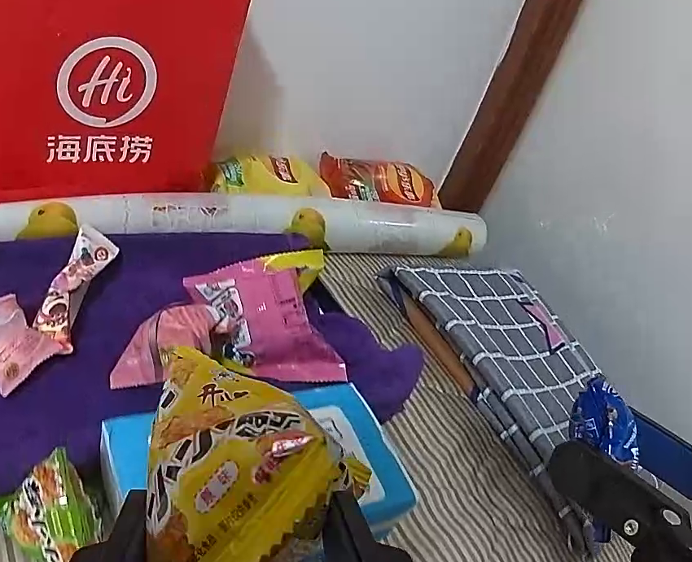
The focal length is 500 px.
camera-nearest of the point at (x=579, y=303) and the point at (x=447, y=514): point at (x=447, y=514)
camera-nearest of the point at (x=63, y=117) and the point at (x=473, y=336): point at (x=63, y=117)
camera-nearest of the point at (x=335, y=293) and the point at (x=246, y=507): point at (x=246, y=507)
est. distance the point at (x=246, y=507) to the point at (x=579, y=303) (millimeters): 702
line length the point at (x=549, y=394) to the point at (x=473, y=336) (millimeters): 104
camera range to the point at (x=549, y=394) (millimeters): 464
